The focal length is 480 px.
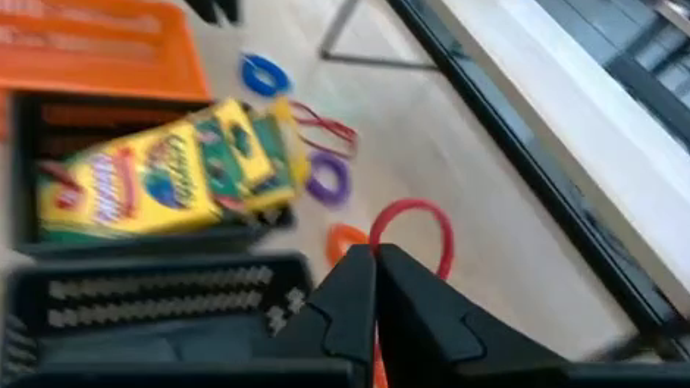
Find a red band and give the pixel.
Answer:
(411, 232)

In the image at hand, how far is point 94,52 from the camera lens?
379mm

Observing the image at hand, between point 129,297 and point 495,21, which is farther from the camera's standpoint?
point 495,21

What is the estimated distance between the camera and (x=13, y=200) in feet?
0.753

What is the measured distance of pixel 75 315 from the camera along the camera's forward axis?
247 mm

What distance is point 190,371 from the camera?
0.112 ft

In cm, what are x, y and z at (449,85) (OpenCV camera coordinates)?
(15.8, -16.4, 72.1)

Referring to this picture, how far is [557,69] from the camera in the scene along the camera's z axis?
1.669 ft

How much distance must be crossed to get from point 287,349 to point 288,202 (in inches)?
9.90

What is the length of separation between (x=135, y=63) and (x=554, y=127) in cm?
36.2

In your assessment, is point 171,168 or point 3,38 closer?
point 171,168

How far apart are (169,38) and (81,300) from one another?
9.53 inches

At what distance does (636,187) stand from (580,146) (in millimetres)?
59

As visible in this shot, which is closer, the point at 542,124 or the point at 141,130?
the point at 141,130

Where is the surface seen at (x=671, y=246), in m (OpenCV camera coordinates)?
(0.244, 0.039, 0.363)

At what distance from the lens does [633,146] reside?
47.1 centimetres

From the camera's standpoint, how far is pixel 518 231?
560 mm

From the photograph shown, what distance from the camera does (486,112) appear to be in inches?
27.00
